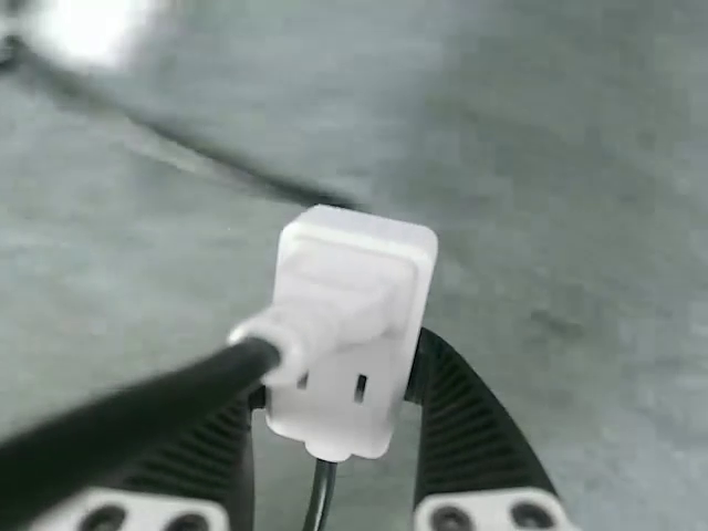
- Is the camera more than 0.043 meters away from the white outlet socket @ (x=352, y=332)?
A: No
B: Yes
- B
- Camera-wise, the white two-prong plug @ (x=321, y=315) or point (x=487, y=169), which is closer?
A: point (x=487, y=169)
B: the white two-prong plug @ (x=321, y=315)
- B
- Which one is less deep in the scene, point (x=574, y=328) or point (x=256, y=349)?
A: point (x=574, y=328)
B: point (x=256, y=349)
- B
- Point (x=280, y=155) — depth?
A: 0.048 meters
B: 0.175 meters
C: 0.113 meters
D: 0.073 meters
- B
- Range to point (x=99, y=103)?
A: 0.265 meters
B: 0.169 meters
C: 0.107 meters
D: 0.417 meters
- B
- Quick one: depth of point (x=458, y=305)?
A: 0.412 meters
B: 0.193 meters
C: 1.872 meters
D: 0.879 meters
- B
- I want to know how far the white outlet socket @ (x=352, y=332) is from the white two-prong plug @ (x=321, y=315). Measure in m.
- 0.009 meters
